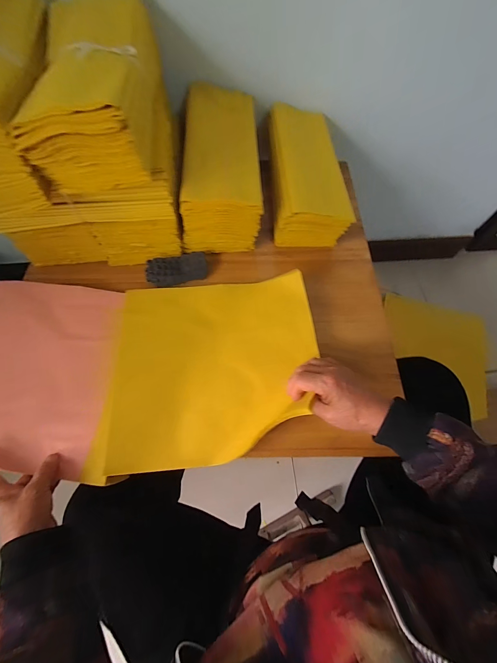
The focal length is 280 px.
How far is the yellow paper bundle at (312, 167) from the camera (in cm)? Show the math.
Opposite edges: (309, 111), (315, 247)
True size ≈ 29.0 cm
Size in pixels = √((315 - 309)² + (247 - 111)²) = 136 px
Depth = focal length · true size / size in pixels = 280 · 29.0 / 136 = 59.7 cm
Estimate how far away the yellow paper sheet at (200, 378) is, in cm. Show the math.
Opposite edges: (101, 413), (310, 413)
True size ≈ 32.4 cm
Size in pixels = 310 - 101 = 209 px
Depth = focal length · true size / size in pixels = 280 · 32.4 / 209 = 43.4 cm
